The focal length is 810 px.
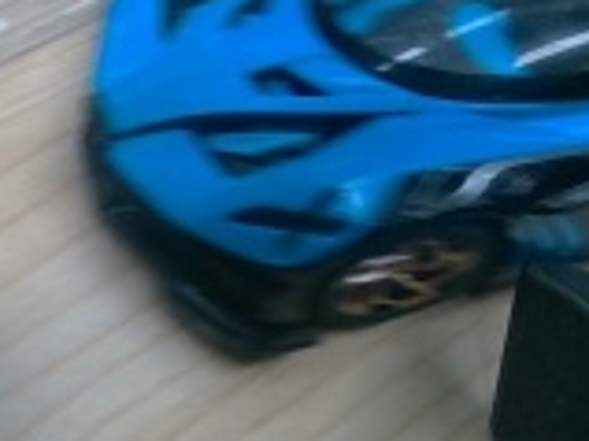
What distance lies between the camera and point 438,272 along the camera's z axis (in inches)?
4.05

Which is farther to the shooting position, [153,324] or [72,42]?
[72,42]

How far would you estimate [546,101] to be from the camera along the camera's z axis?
10.3 centimetres

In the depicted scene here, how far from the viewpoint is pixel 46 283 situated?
10.8 centimetres

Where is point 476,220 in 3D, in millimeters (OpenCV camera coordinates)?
(20, 0, 98)

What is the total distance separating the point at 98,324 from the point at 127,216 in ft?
0.07

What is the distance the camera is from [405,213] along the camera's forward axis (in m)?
0.10

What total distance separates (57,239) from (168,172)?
1.15 inches

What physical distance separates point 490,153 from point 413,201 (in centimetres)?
1.1

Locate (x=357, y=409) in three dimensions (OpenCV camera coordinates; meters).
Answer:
(0.008, 0.025, 0.107)

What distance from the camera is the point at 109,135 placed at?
0.311ft

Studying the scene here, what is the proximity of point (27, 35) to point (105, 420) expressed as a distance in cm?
6.7

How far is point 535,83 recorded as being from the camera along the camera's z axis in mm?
104

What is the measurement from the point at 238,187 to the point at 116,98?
0.76 inches

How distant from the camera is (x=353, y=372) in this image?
0.361 ft

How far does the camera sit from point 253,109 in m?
0.09

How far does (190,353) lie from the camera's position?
10.7cm

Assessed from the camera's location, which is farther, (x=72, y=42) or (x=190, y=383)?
(x=72, y=42)

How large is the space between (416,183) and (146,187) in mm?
32

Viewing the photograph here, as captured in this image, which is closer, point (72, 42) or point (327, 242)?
point (327, 242)

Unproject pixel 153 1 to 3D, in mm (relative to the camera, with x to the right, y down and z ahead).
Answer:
(-18, -27, 101)
